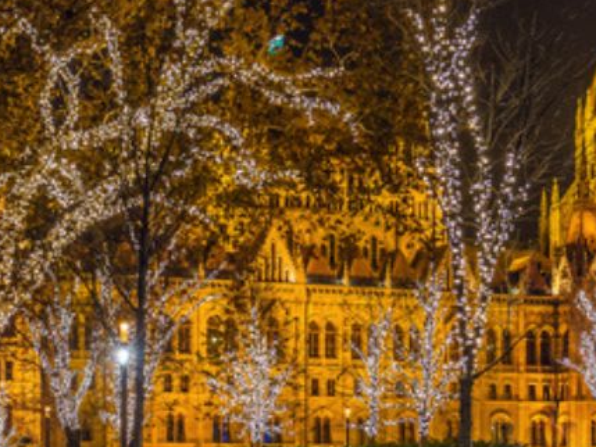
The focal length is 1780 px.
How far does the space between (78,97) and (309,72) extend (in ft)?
15.5

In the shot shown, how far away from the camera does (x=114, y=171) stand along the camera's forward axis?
29186mm

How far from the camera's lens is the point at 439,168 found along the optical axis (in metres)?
20.3

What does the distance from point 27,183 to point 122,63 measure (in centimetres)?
291

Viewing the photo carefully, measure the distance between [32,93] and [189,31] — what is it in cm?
299

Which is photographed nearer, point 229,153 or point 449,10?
point 449,10

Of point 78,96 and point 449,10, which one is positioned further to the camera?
point 78,96

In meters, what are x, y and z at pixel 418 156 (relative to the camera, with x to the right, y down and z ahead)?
(1.40, -0.79, 21.16)

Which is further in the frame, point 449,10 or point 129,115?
point 129,115

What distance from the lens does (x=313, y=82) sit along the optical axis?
29511 millimetres

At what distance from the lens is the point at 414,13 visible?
67.0ft

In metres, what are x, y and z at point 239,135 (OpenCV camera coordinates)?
(-0.97, -1.47, 29.85)

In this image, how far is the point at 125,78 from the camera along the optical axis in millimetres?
31497

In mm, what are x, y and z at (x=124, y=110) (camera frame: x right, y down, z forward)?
(-2619, -1715, 26912)

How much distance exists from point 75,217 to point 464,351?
469 inches

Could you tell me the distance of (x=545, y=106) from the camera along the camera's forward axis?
70.7ft

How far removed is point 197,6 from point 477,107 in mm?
7980

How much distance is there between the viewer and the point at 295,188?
1215 inches

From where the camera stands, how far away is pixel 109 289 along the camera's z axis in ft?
198

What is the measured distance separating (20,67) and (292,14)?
4695 millimetres

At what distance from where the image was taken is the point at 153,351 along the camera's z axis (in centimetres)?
6567
